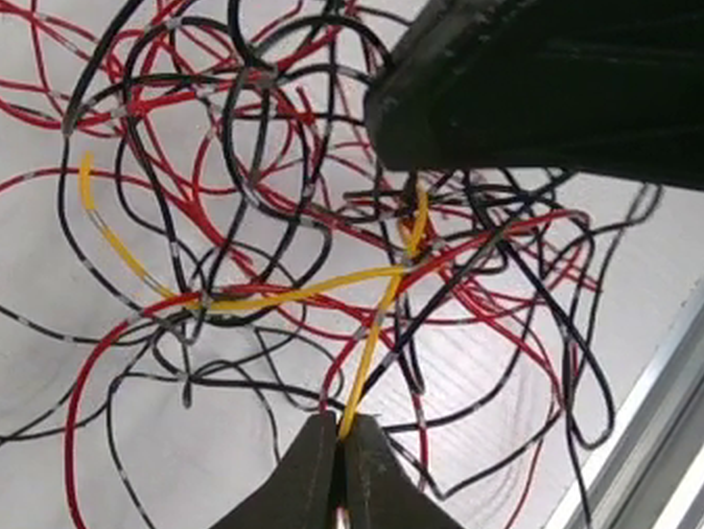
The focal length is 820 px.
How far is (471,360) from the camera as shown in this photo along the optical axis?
0.991 ft

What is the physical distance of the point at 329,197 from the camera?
0.29m

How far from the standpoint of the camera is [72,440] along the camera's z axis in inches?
10.26

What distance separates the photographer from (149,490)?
0.27 meters

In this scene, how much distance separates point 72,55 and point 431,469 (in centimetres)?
18.7

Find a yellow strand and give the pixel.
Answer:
(366,360)

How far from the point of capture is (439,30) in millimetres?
121

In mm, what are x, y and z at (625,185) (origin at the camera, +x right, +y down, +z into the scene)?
(107, -31, 324)

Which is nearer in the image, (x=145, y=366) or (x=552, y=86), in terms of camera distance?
(x=552, y=86)

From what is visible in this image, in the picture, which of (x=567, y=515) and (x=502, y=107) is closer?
(x=502, y=107)

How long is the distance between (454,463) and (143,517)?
11.2 cm

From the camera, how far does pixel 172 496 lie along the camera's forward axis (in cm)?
26.9

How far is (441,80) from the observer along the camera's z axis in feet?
0.39

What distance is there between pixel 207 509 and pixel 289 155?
12.4cm

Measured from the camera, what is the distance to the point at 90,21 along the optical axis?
0.893 ft

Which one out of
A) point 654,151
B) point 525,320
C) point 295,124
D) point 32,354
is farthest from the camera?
point 525,320

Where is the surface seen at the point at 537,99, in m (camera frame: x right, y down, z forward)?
(0.026, -0.023, 0.117)

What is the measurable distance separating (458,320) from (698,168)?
0.611 feet
